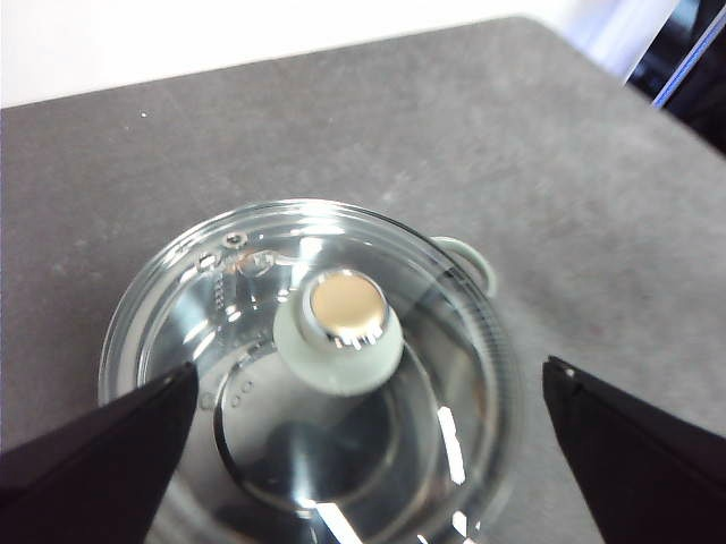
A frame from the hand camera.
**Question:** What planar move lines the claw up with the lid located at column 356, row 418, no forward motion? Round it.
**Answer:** left 0.01 m, down 0.17 m

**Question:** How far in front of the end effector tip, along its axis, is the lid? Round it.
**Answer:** ~0.22 m

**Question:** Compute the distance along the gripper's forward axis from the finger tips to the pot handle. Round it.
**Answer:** ~0.27 m

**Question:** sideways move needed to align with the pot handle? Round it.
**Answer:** right 0.07 m

